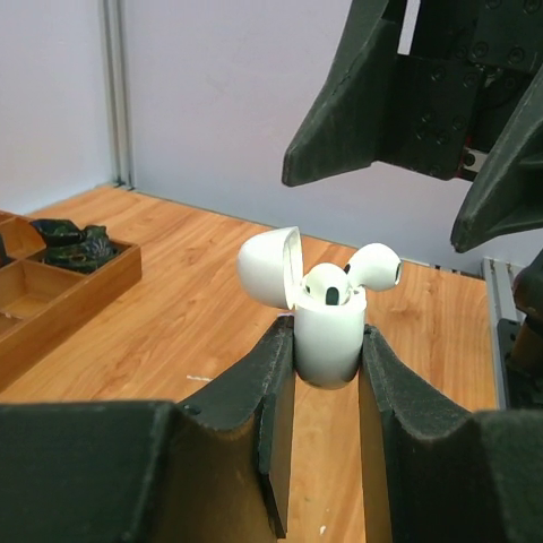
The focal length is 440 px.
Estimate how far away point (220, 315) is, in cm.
52.9
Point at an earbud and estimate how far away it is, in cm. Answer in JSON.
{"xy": [373, 268], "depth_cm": 12.7}
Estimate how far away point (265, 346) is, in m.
0.116
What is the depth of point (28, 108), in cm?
66.2
